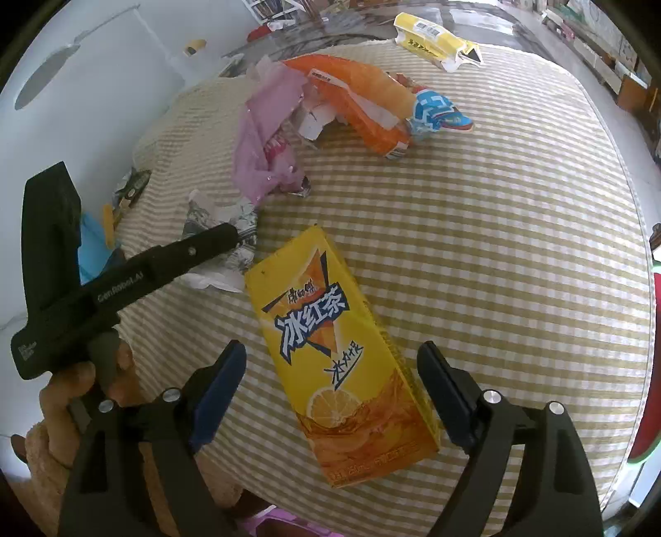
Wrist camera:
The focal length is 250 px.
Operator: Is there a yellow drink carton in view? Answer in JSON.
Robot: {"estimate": true}
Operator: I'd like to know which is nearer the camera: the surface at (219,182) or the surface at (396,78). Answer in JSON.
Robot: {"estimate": "surface at (396,78)"}
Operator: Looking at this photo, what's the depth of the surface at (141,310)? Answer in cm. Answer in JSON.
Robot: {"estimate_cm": 24.4}
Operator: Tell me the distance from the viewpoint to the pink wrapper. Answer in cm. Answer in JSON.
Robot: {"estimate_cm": 15.7}
